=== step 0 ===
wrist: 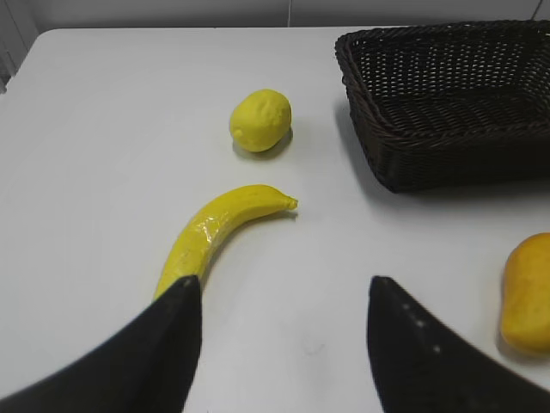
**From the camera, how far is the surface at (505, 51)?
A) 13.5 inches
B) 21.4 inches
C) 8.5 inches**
B

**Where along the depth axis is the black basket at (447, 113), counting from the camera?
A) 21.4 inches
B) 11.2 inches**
A

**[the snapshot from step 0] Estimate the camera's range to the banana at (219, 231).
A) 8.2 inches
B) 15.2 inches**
B

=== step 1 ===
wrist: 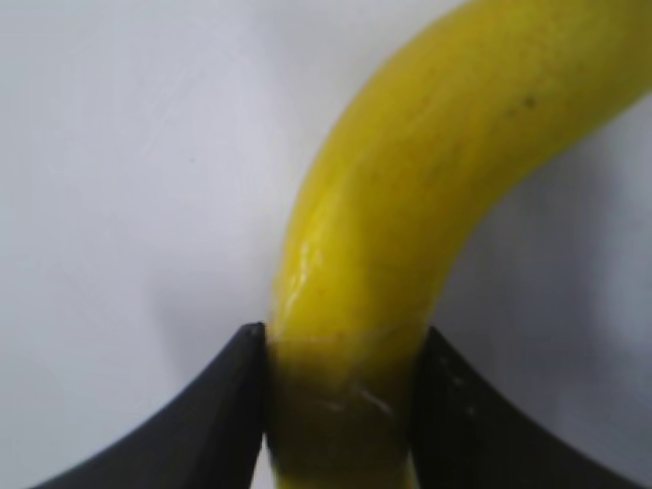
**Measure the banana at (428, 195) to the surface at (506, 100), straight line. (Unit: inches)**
0.7 inches

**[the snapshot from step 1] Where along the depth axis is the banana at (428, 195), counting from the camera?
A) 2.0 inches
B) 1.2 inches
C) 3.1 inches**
C

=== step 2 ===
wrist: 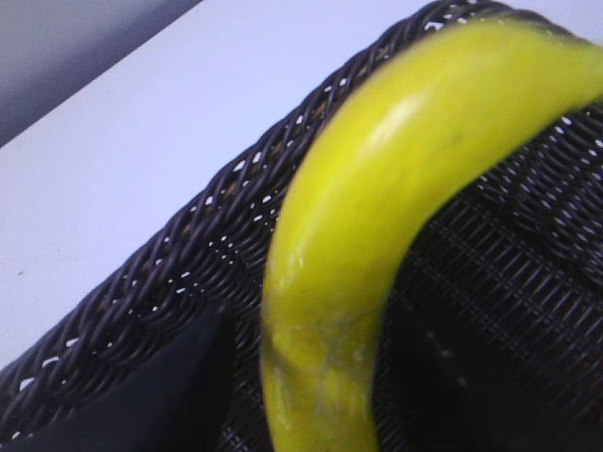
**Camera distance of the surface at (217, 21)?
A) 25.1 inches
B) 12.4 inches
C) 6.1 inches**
B

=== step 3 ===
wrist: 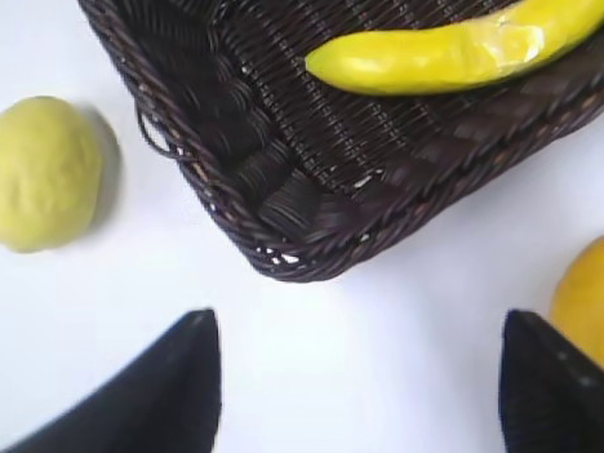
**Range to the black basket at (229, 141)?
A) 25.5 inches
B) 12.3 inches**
B

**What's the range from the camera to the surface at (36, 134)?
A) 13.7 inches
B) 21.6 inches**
A

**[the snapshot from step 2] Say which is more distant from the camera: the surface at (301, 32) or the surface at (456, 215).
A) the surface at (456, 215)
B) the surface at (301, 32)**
B

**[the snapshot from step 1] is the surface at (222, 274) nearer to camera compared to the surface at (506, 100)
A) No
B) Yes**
A

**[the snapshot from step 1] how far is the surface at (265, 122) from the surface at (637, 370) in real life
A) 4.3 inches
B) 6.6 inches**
A

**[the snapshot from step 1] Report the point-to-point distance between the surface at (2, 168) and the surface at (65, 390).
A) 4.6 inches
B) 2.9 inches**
B

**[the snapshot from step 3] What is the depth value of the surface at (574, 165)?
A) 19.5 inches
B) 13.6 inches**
B

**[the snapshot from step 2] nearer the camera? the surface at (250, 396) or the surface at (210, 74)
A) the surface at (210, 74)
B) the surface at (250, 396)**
B

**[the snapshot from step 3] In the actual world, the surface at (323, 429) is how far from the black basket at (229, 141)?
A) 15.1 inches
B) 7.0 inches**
B

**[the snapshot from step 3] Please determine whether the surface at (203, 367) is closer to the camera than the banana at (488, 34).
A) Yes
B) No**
A

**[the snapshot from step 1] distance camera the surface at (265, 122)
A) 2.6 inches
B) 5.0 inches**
B

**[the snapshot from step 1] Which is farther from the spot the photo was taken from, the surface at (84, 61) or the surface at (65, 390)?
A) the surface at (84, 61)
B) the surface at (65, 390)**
B

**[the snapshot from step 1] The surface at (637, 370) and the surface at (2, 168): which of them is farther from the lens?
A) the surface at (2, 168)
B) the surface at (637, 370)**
A

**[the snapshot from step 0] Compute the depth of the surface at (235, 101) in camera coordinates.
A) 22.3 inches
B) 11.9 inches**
A

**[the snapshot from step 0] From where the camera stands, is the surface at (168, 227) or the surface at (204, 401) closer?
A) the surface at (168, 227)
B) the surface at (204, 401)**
B

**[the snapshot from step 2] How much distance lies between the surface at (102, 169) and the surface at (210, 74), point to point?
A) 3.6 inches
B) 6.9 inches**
A

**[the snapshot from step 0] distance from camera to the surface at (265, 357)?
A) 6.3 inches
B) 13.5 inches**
B

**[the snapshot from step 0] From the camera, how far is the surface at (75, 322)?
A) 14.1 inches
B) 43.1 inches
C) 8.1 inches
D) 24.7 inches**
A

